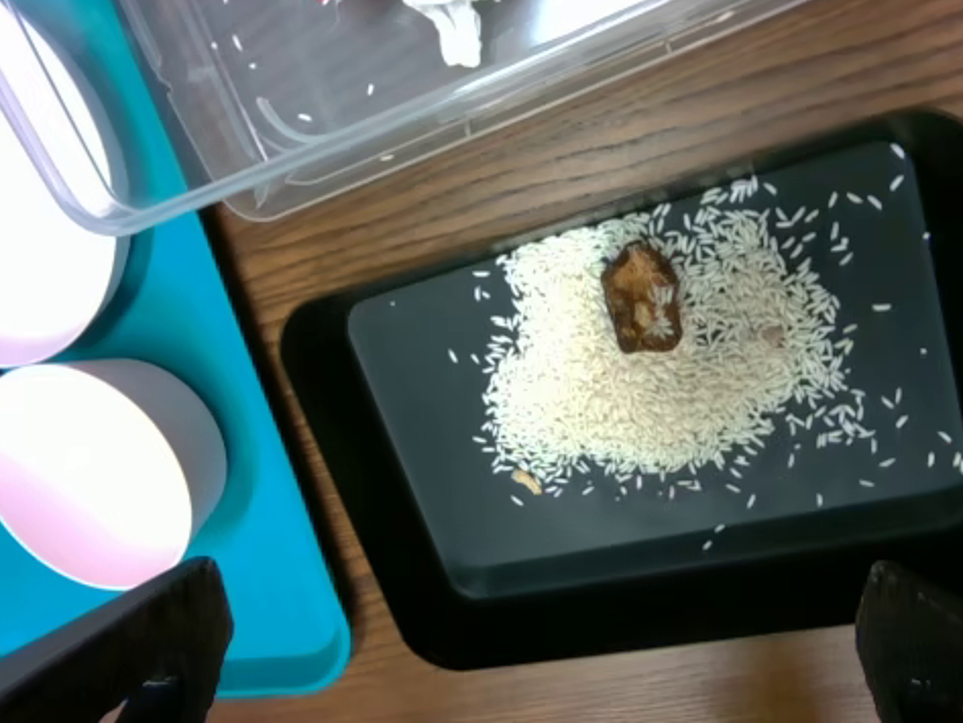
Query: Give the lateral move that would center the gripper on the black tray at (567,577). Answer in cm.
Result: right: 1.2
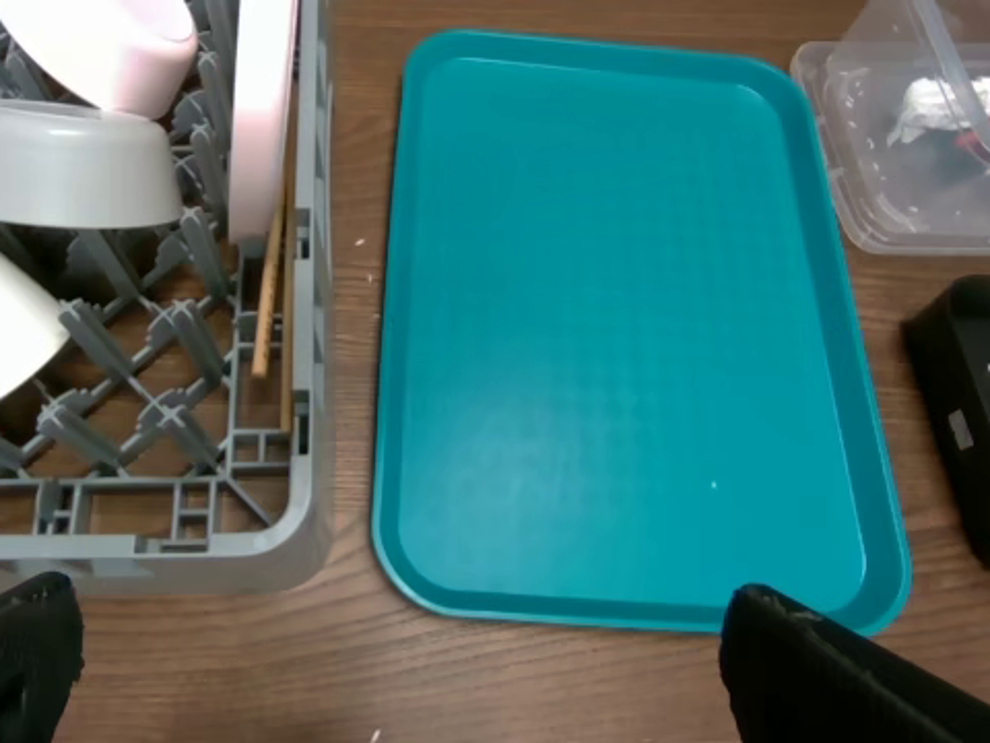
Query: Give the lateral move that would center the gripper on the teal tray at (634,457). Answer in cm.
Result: right: 13.7
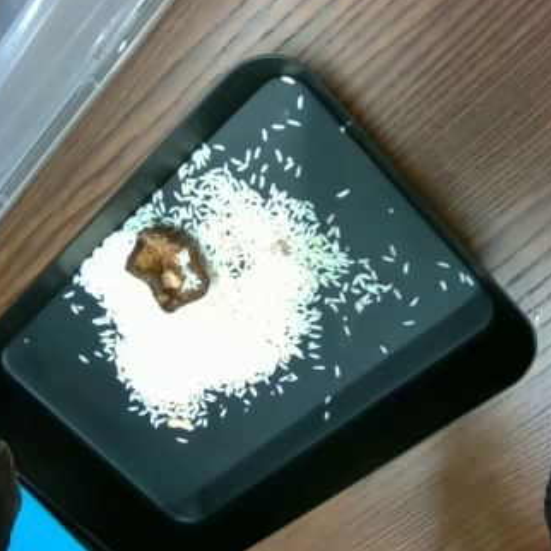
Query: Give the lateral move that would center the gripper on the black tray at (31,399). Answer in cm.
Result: left: 15.5
